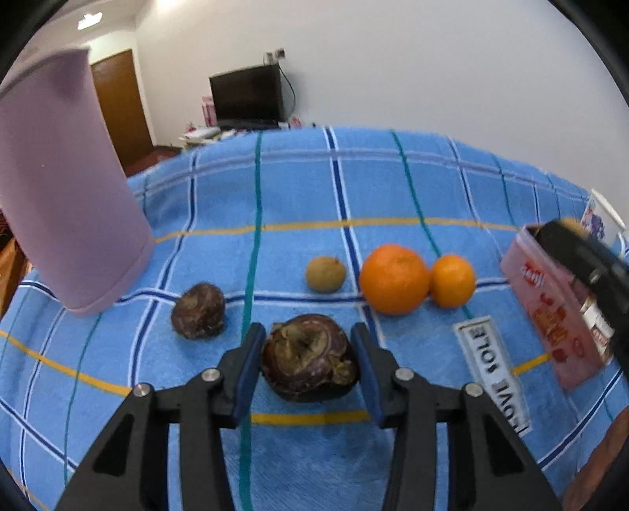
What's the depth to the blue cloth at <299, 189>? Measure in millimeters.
Somewhere near 224 mm.
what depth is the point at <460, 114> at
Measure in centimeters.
It's roughly 82.4 cm from the lens.
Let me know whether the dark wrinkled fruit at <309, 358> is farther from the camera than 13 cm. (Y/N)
N
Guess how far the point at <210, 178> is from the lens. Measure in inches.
Somewhere near 9.1 in.
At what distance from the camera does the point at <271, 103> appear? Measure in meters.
It's about 1.326 m away.
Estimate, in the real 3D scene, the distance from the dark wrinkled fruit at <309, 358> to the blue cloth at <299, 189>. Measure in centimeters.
Looks like 17.3 cm.
